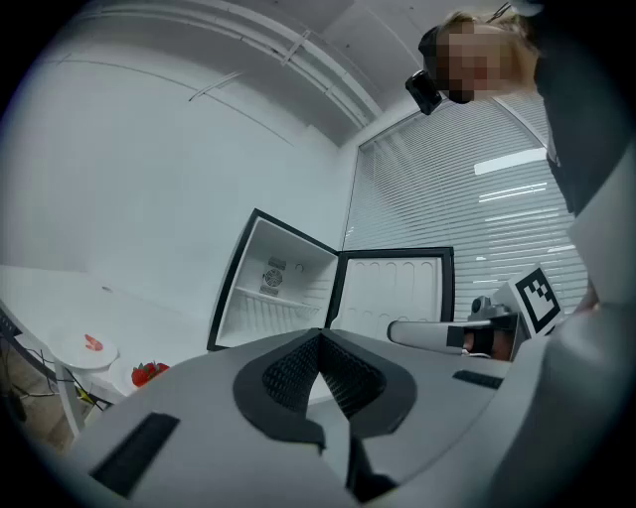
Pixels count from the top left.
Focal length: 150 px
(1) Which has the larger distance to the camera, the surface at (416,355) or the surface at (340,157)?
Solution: The surface at (340,157)
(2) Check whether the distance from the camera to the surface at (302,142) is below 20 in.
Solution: No
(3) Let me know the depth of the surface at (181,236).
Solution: About 23 in
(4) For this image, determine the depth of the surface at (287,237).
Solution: About 22 in
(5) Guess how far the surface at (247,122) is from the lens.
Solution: About 34 in
